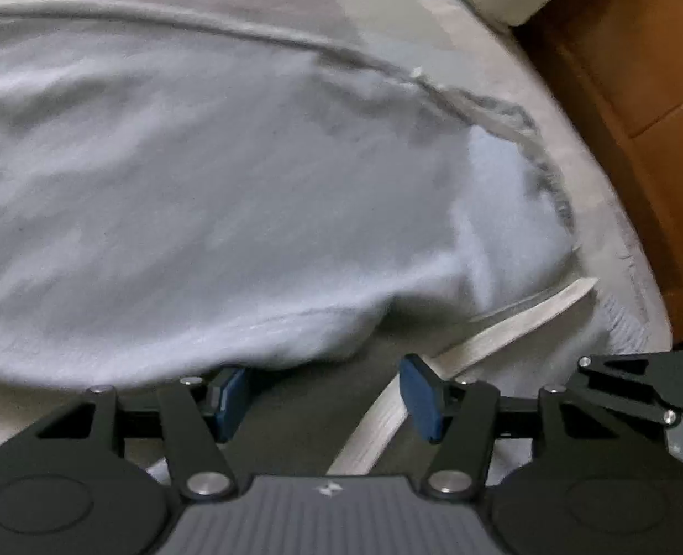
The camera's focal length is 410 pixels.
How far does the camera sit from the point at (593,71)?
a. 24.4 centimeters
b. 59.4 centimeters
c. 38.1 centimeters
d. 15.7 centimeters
b. 59.4 centimeters
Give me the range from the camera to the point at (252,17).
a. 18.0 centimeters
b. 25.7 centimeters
b. 25.7 centimeters
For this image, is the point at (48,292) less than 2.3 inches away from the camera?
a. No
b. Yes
a. No
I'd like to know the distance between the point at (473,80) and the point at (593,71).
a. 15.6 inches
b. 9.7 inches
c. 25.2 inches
a. 15.6 inches
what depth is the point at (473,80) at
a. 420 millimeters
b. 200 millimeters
a. 420 millimeters
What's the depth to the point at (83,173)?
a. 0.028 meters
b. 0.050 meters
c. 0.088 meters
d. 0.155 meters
d. 0.155 meters
